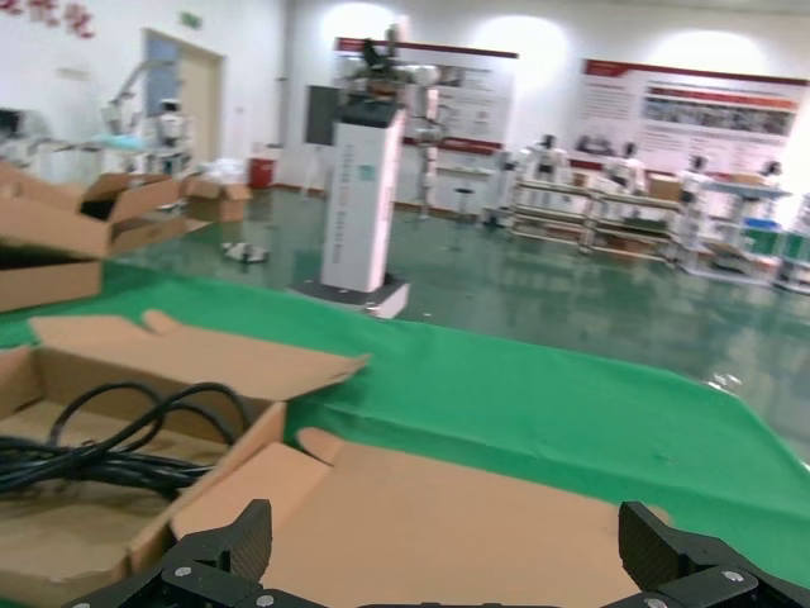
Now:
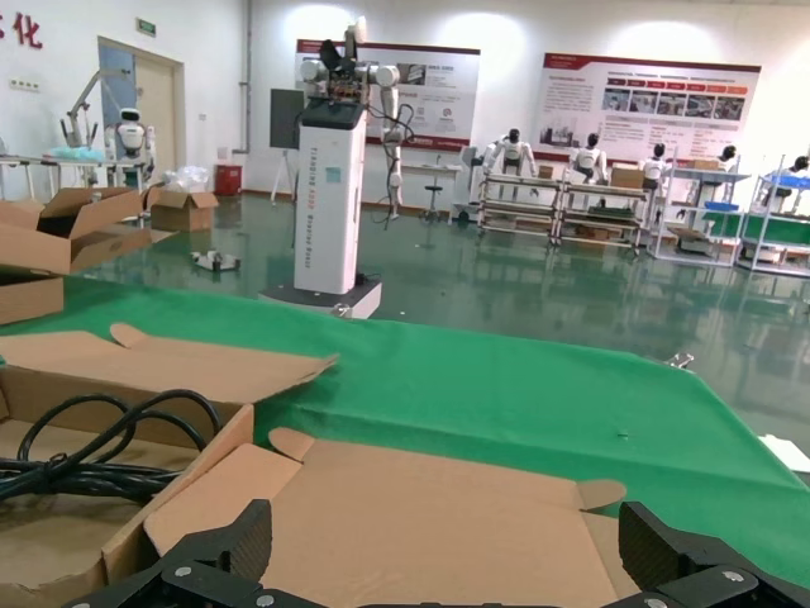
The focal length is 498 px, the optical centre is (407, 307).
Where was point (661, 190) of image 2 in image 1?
[698, 204]
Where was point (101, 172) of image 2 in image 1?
[140, 160]
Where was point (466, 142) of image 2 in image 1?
[500, 146]
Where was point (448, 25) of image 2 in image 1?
[488, 28]
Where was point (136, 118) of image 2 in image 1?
[176, 109]
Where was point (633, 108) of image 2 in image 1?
[673, 118]
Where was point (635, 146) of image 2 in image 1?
[674, 157]
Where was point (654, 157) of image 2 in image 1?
[693, 170]
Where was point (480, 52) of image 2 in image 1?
[518, 56]
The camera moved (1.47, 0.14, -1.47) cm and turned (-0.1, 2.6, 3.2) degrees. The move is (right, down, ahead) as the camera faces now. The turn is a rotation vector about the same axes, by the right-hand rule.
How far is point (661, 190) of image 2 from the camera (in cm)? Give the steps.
In image 1: (698, 204)
Lens distortion: small
Corrected for the turn = (698, 204) rotated by (0.1, -2.6, -3.2) degrees = (663, 191)
Disparity in x = 663 − 661 = 2 px, too small to triangulate
Estimated depth ≈ 568.4 cm
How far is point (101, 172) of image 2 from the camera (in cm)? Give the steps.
In image 1: (140, 160)
Lens distortion: small
Corrected for the turn = (140, 160) rotated by (0.1, -2.6, -3.2) degrees = (102, 171)
Disparity in x = 102 − 101 = 1 px, too small to triangulate
Estimated depth ≈ 443.8 cm
